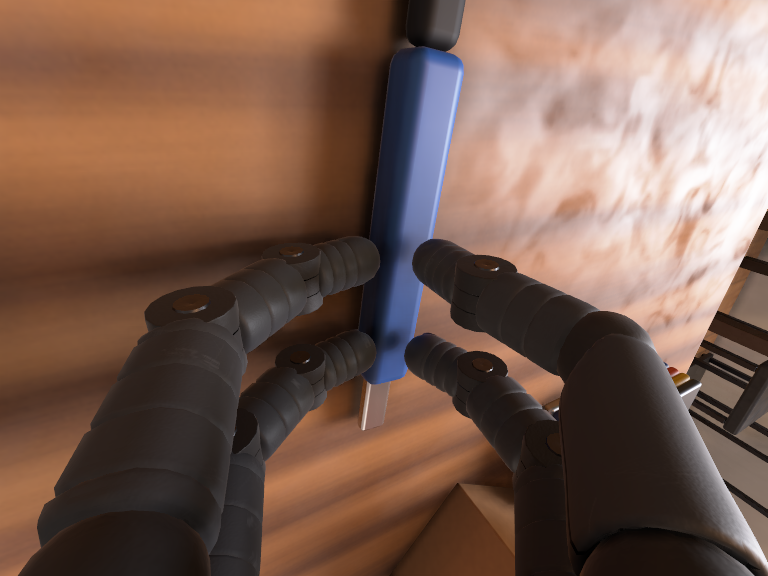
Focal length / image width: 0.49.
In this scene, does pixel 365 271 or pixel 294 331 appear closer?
pixel 365 271

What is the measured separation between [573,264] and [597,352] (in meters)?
0.16

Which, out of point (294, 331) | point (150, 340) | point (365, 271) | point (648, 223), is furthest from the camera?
point (648, 223)

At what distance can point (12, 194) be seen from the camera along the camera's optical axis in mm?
93

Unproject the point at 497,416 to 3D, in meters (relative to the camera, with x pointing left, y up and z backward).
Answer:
(-0.032, -0.036, -0.108)

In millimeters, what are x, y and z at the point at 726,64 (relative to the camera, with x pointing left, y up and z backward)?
(-182, 119, -206)

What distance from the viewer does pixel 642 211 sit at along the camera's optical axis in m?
0.23

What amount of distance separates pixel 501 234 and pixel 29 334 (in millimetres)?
172

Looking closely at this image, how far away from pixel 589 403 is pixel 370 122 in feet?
0.34

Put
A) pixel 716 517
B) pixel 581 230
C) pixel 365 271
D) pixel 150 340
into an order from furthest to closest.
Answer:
pixel 581 230, pixel 365 271, pixel 150 340, pixel 716 517

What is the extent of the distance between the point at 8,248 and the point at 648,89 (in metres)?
0.25

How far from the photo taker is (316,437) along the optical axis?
0.580 feet

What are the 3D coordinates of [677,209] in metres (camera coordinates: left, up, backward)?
(-0.186, 0.050, -0.245)

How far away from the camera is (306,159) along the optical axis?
122 millimetres

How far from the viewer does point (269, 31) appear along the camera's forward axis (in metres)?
0.10

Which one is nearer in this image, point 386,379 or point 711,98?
point 386,379

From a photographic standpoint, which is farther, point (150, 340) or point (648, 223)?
point (648, 223)

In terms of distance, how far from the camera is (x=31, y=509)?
0.13m

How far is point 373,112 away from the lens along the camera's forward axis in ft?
0.41

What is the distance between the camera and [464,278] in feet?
0.33

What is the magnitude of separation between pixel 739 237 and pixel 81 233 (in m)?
0.42

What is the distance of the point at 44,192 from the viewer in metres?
0.10

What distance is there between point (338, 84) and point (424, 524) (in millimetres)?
267
